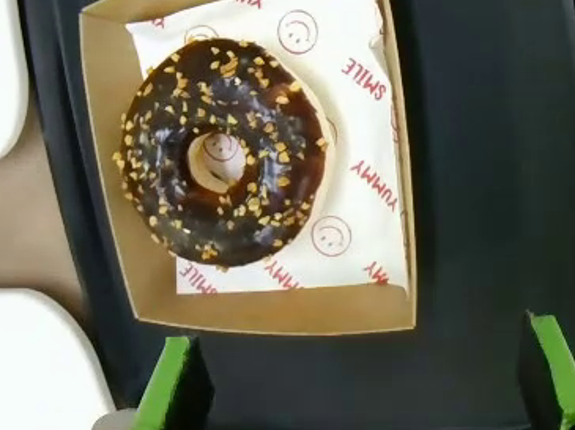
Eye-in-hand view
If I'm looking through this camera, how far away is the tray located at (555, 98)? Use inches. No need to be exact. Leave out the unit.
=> 8
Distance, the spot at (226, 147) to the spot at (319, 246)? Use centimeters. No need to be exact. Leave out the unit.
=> 6
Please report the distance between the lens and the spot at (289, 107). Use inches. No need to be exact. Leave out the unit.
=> 9
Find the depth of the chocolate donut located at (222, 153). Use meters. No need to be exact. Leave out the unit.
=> 0.24
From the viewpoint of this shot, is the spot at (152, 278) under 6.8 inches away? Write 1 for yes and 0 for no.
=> 0
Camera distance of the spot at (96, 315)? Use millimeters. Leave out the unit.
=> 298
